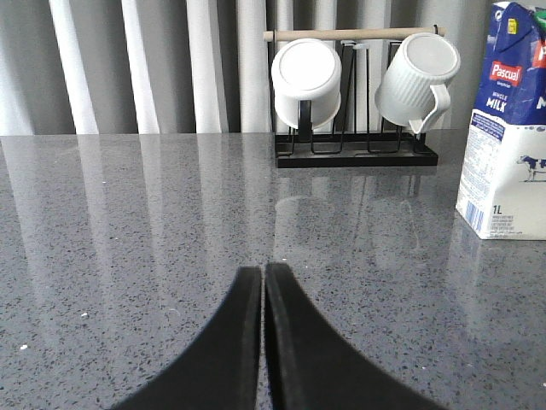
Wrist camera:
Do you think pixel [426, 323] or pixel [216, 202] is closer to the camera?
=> pixel [426, 323]
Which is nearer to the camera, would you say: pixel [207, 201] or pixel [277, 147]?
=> pixel [207, 201]
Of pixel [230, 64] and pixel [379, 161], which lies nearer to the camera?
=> pixel [379, 161]
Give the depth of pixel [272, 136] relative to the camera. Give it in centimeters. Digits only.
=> 73.3
